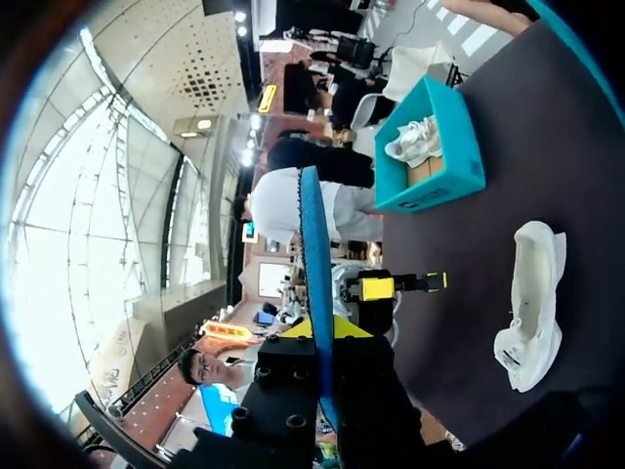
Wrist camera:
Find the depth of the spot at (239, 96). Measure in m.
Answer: 4.589 m
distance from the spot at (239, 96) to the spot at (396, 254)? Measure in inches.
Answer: 253.1 in
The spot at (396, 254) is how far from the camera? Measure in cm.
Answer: 79.0 cm
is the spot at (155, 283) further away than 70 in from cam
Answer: Yes
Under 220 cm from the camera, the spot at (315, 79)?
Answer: No
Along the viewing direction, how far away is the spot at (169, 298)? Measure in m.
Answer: 4.314 m
